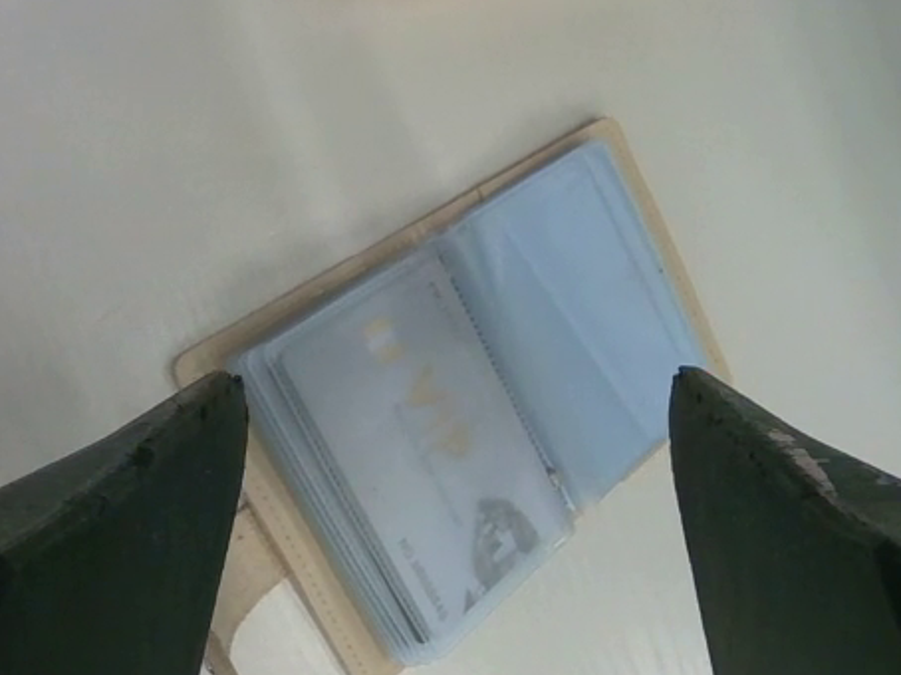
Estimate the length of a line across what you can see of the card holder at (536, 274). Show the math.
True size ≈ 10.1 cm
Edge pixels: (339, 267), (519, 584)
Size in pixels = √((519 − 339)² + (584 − 267)²) = 365 px
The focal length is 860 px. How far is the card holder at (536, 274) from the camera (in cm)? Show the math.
Distance from the camera = focal length × true size ÷ size in pixels = 860 × 10.1 ÷ 365 = 23.8 cm
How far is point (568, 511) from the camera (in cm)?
25.5
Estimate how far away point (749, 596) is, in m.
0.106
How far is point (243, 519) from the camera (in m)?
0.215
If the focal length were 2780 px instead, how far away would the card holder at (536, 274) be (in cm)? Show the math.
Distance from the camera = focal length × true size ÷ size in pixels = 2780 × 10.1 ÷ 365 = 76.9 cm
